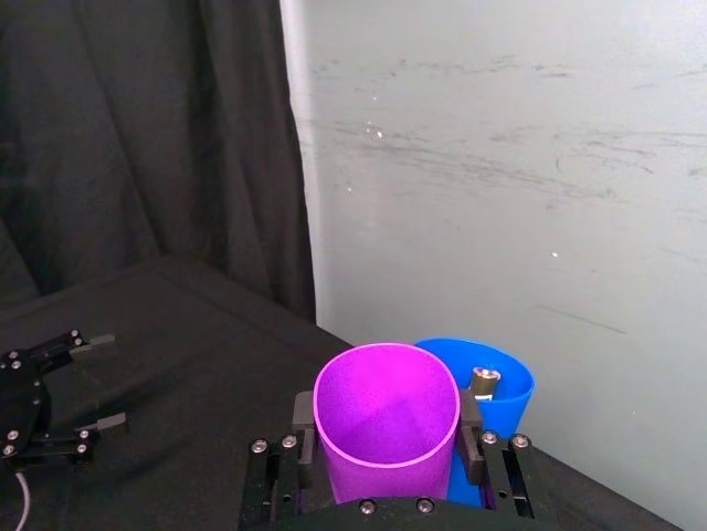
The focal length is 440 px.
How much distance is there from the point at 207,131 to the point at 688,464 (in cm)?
90.1

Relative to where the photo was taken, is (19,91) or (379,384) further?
(19,91)

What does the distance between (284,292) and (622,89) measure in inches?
28.17

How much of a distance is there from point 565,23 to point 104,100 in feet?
2.117

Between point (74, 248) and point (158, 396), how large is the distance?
1.257 ft

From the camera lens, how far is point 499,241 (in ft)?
2.179

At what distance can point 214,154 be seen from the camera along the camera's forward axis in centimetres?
80.0

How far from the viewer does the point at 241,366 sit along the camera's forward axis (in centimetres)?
51.0

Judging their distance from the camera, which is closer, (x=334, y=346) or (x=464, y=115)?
(x=334, y=346)

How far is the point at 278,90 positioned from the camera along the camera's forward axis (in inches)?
31.34

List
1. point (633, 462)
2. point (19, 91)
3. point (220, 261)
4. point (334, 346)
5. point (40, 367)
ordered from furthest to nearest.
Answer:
point (220, 261), point (633, 462), point (19, 91), point (334, 346), point (40, 367)

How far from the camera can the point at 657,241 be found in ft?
1.687

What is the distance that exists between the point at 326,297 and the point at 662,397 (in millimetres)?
685

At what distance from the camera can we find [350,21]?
70.4 cm

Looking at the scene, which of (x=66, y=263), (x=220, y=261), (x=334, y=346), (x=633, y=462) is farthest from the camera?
(x=220, y=261)

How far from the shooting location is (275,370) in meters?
0.502

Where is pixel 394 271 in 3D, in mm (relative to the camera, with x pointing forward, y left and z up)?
(856, -83, -10)

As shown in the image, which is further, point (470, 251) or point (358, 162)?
point (358, 162)

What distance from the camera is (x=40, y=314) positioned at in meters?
0.643

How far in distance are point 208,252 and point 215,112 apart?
0.267m

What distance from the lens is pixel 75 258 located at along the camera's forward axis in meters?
0.718

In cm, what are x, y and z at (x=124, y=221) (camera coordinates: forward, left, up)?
(74.4, 39.3, 7.6)

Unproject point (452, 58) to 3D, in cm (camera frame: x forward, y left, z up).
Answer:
(60.7, -14.0, 29.2)
